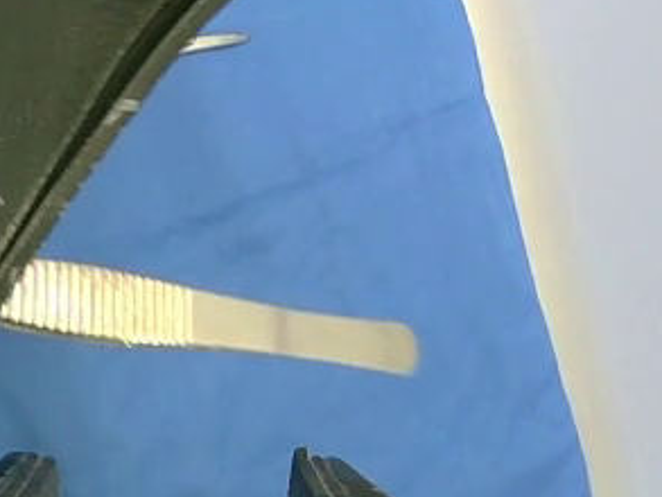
<question>Need the farther of pixel 581,389 and pixel 430,471 from the camera. Tell me briefly.</question>
<answer>pixel 581,389</answer>
<question>Depth reading at pixel 123,170? Answer in a sentence.</question>
<answer>Pixel 123,170 sits about 40.2 cm away.</answer>
<question>Relative to the camera, is pixel 59,57 nearer than pixel 328,100?</question>
<answer>Yes.</answer>
<question>what depth is pixel 552,324 at
Answer in a sentence.</question>
<answer>The depth is 65.3 cm.</answer>
<question>What depth would a depth sensor at the camera report for pixel 310,288? Tell me briefly.</question>
<answer>Roughly 47.4 cm.</answer>
